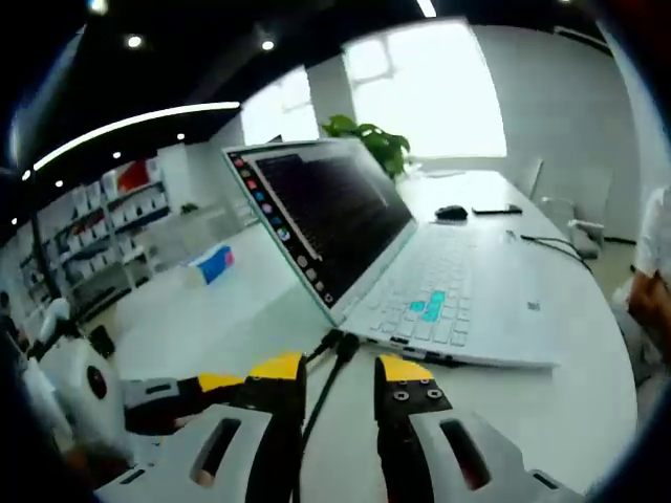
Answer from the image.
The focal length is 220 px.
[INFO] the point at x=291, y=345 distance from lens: 25.1 cm.
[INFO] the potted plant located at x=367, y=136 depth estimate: 59.2 cm.
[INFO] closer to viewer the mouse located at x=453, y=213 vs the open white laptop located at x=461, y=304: The open white laptop.
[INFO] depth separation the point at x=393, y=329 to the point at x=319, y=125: 259.4 cm.
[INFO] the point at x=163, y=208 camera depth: 336.5 cm.
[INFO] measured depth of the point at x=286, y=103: 290.1 cm.
